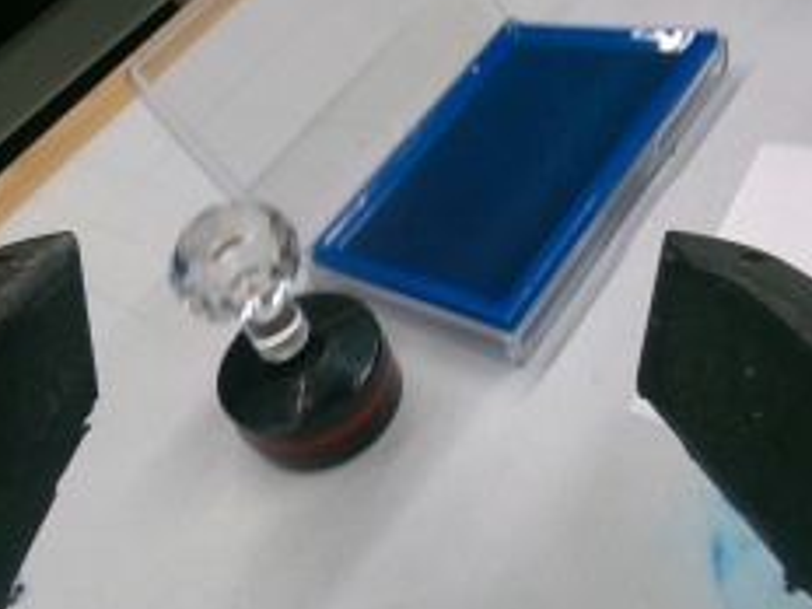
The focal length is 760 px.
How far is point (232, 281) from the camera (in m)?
0.19
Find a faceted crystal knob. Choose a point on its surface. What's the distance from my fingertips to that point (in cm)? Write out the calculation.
Where the fingertips would meet: at (363, 296), depth ≈ 10.8 cm
Faceted crystal knob: at (232, 267), depth ≈ 18.7 cm
Forward = object depth - fingertip depth = 18.7 - 10.8 = 7.9 cm
Right of the fingertips ≈ -2.9 cm
Down from the fingertips ≈ -1.1 cm
Distance = sqrt(forward^2 + right^2 + down^2) = sqrt(7.9^2 + (-2.9)^2 + (-1.1)^2) = 8.5 cm
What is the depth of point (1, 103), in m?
1.67
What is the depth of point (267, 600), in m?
0.20
